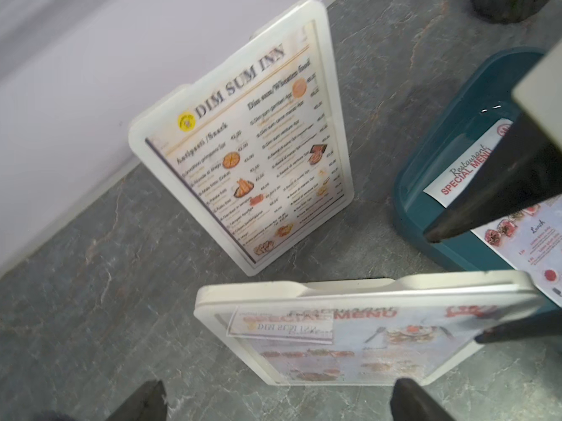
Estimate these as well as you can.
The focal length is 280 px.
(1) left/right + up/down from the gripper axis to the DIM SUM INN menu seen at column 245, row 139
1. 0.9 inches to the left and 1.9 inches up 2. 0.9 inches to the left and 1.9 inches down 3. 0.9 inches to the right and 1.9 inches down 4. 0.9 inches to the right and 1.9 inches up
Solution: 1
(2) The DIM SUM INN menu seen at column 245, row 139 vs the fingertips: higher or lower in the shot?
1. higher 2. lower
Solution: 1
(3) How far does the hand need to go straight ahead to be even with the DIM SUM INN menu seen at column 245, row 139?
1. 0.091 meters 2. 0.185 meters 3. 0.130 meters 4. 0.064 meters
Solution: 2
